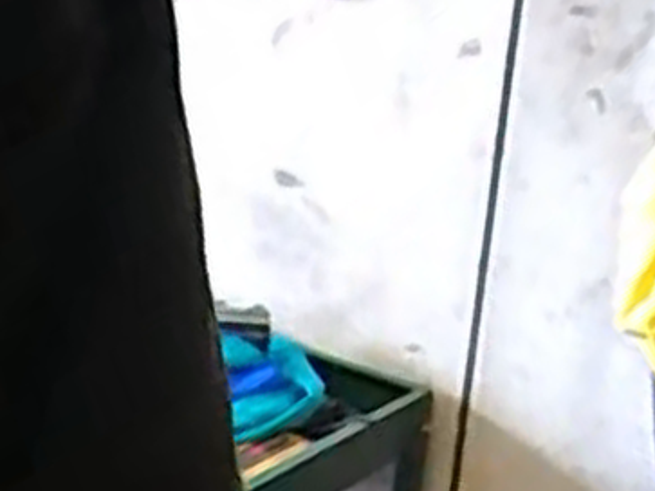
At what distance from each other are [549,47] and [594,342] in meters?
0.296

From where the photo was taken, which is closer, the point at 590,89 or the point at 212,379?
the point at 212,379

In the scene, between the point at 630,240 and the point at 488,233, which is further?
the point at 488,233

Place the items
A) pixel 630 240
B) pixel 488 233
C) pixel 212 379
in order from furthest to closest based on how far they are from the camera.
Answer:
1. pixel 488 233
2. pixel 630 240
3. pixel 212 379

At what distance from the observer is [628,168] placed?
1284 millimetres

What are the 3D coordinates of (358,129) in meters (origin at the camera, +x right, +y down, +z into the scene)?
(0.032, -0.122, 1.465)

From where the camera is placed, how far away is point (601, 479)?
1332mm

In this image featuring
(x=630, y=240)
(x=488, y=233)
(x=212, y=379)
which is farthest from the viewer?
(x=488, y=233)

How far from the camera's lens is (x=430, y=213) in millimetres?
1435

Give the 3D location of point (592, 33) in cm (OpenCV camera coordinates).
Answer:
(25.8, -20.6, 135.8)

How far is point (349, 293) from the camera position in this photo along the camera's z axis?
1.487 meters

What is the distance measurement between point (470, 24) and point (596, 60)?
0.131 m

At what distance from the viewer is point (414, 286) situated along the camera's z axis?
4.770 feet

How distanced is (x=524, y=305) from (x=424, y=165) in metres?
0.175

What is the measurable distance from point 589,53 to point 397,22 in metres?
0.201

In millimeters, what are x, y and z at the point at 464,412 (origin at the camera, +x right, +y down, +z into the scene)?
(140, 170, 1440)

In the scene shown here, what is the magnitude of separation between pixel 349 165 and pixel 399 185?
6.2cm

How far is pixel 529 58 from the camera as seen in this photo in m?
1.355

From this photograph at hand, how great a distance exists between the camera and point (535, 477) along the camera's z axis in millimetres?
1391

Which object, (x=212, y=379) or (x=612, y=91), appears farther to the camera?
(x=612, y=91)

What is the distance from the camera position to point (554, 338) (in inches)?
53.37

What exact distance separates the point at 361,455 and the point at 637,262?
40.0cm

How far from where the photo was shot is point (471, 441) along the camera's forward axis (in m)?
1.443
